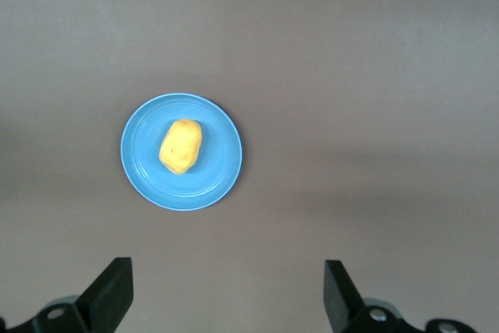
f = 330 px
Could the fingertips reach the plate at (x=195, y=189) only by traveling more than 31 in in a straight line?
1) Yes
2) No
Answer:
2
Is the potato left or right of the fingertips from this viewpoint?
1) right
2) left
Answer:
2
